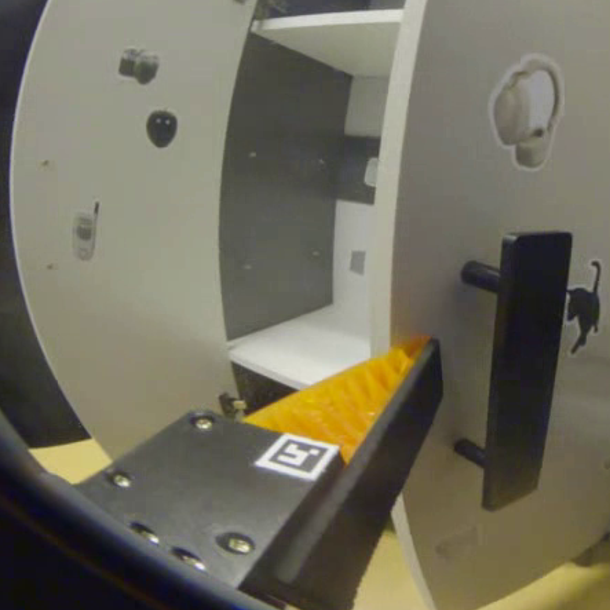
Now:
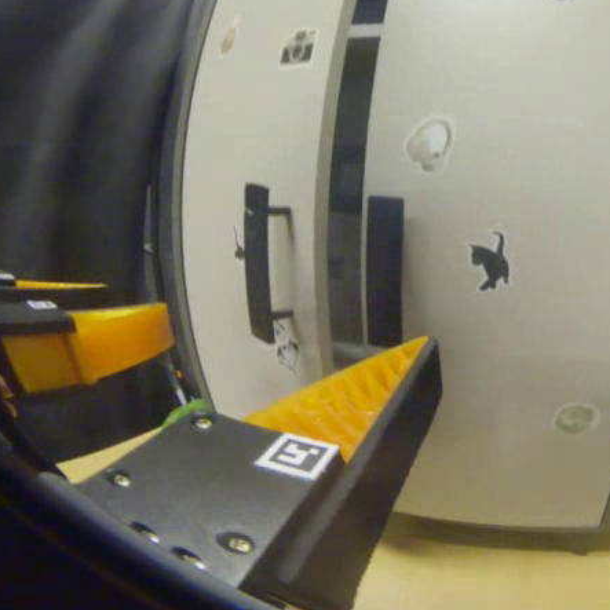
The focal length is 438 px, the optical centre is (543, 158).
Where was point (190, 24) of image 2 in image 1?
hidden
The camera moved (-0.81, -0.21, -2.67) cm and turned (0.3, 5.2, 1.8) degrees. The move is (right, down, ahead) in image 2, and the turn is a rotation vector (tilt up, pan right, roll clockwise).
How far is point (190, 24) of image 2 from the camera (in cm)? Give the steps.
In image 1: hidden, so can't triangulate
Depth ≈ 64.7 cm
